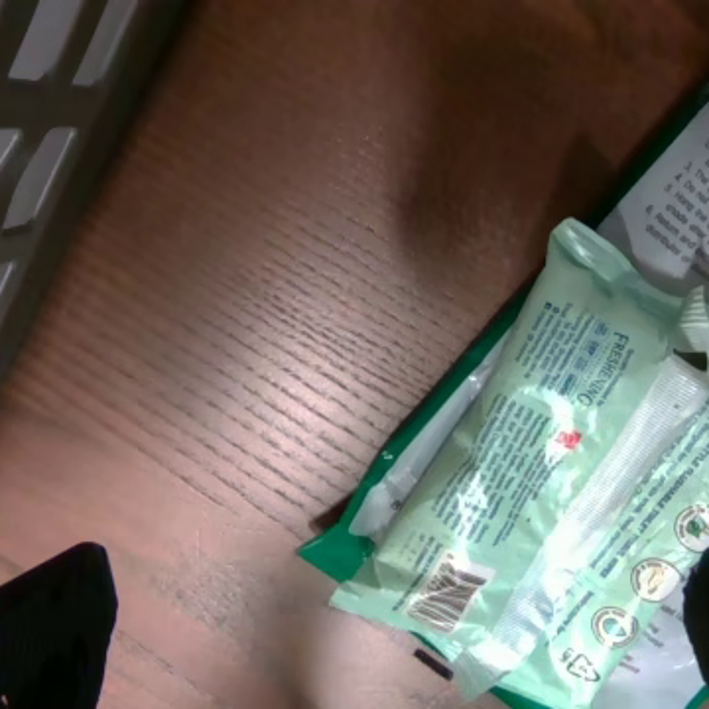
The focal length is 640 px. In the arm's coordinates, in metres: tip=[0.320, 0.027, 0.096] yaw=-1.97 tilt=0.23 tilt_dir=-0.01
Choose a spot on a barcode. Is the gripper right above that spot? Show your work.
Barcode: at (440, 587)
Where the gripper would land: (421, 379)
Offset right in the image ≈ 0.007 m
Offset up in the image ≈ -0.051 m
Image right, in the arm's axes = (cos(yaw), sin(yaw)) = (cos(-1.97), sin(-1.97)) = (-0.389, -0.921)
Image up, in the arm's axes = (-sin(yaw), cos(yaw)) = (0.921, -0.389)
Move = offset right * image right + offset up * image up = 0.007 * (-0.389, -0.921) + (-0.051) * (0.921, -0.389) = (-0.050, 0.013) m
New position = tip + move = (0.320, 0.027) + (-0.050, 0.013) = (0.270, 0.040) m
Distance to move = sqrt((-0.050)^2 + 0.013^2) = 0.052 m
Lined up (within 0.02 m)? 0.052 >= 0.02, so no
